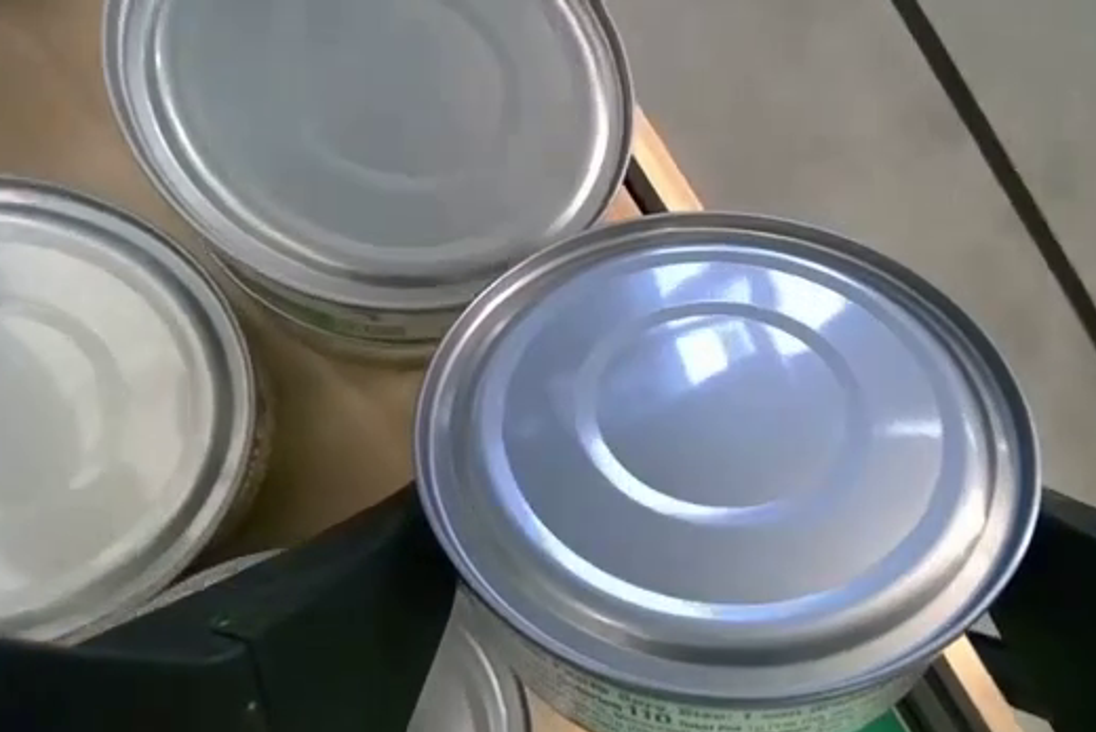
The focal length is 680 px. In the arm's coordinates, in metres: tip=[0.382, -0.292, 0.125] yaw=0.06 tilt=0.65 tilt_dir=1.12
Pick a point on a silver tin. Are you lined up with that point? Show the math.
Silver tin: at (726, 475)
Where the gripper would land if lowered straight down: (716, 497)
Gap right in the image ~ -0.009 m
Gap up in the image ~ 0.003 m
Image right, in the arm's axes = (cos(yaw), sin(yaw)) = (cos(0.06), sin(0.06)) = (0.998, 0.060)
Image up, in the arm's axes = (-sin(yaw), cos(yaw)) = (-0.060, 0.998)
Move = gap right * image right + gap up * image up = -0.009 * (0.998, 0.060) + 0.003 * (-0.060, 0.998) = (-0.009, 0.002) m
Target = tip + move = (0.382, -0.292) + (-0.009, 0.002) = (0.373, -0.290) m
Distance to move = sqrt((-0.009)**2 + 0.002**2) = 0.009 m
Lined up (within 0.02 m)? 0.009 < 0.02, so yes
